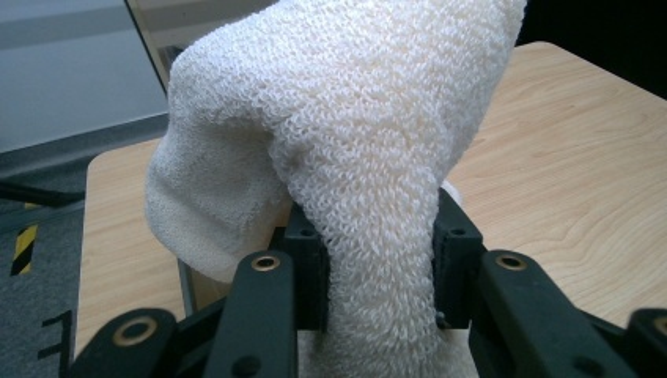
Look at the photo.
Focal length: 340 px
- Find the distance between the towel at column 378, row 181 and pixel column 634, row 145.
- About 53.3 centimeters.
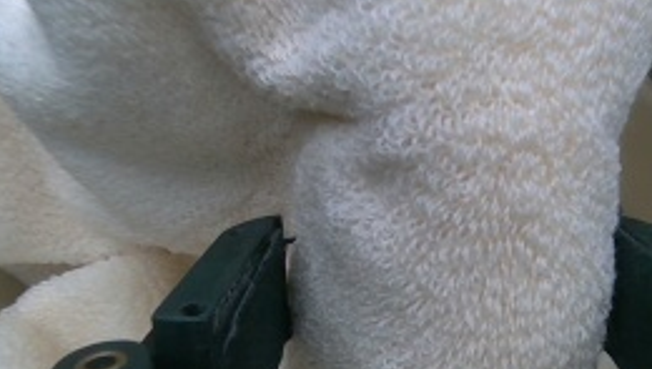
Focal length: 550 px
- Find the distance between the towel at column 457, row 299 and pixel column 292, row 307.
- About 2.8 centimeters.
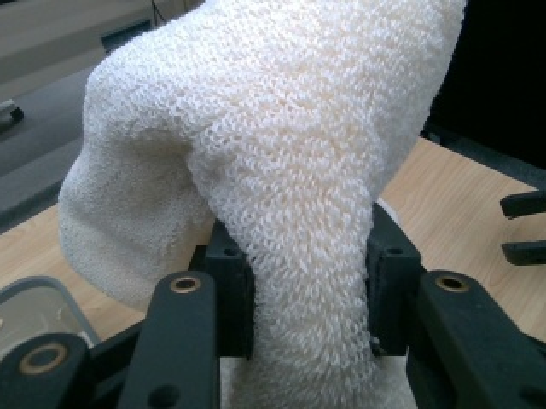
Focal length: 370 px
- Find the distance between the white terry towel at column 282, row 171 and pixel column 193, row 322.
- About 3.6 centimeters.
